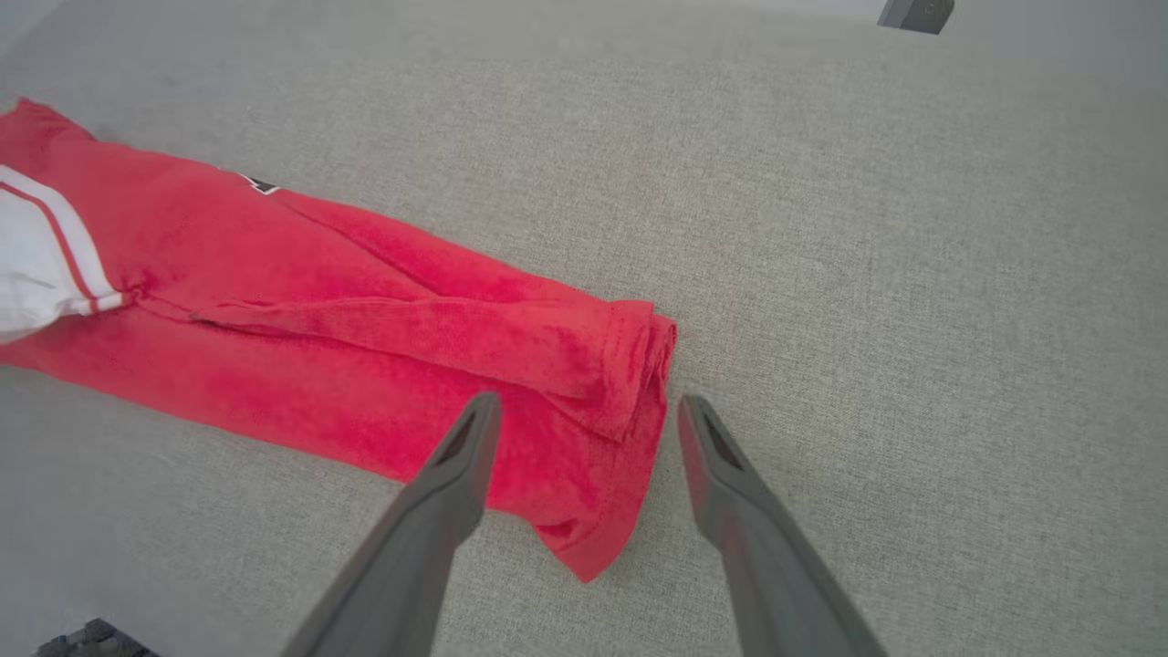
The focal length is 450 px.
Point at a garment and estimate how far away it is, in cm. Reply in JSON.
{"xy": [365, 320], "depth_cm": 19.6}
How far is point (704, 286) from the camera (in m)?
0.220
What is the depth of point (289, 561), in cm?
20.1
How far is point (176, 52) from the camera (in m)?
0.339
